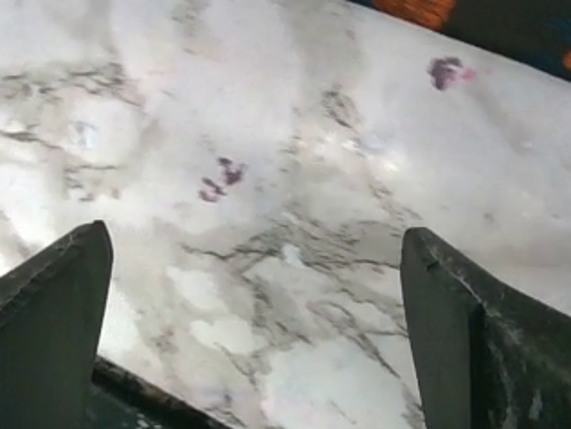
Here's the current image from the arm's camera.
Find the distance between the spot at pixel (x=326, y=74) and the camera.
about 20.5 centimetres
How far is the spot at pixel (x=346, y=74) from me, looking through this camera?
about 20.2 centimetres
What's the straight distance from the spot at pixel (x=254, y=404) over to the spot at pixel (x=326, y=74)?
about 11.8 centimetres
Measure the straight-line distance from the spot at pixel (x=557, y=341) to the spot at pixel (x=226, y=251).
about 16.4 centimetres
